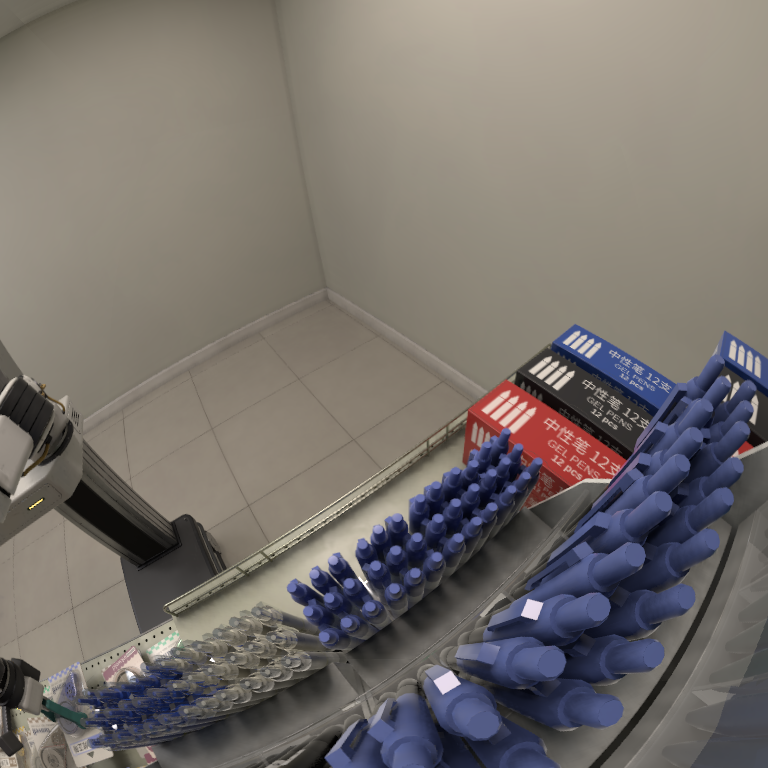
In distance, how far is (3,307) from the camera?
3.825 ft

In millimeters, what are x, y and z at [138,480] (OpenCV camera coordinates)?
(-1390, 547, 1597)

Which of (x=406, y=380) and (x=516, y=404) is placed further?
(x=406, y=380)

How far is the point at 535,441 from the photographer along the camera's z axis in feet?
0.923

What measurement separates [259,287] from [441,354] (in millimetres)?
1392

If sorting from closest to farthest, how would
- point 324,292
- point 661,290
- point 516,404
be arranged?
1. point 516,404
2. point 661,290
3. point 324,292

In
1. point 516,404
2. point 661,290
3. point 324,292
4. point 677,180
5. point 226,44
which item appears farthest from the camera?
point 324,292

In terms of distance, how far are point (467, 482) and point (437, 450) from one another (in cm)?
21.7

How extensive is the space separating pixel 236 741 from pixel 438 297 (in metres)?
1.710

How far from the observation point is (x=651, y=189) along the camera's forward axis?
637mm

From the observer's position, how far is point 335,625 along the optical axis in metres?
0.152

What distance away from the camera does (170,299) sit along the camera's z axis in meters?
1.958

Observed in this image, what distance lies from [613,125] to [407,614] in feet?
3.648

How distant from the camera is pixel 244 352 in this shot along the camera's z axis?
2.346m

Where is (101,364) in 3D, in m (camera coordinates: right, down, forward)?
(-1.893, -0.131, 1.816)

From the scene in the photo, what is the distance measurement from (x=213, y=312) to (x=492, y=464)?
7.967 ft

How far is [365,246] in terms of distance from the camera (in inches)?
76.88

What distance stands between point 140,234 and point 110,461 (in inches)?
55.69

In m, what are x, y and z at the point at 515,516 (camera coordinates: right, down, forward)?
(0.085, 0.085, 0.204)

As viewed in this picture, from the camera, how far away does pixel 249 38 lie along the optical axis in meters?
1.270

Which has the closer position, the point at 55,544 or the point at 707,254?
the point at 707,254

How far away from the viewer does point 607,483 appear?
0.140 meters

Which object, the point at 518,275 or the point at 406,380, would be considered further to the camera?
the point at 406,380
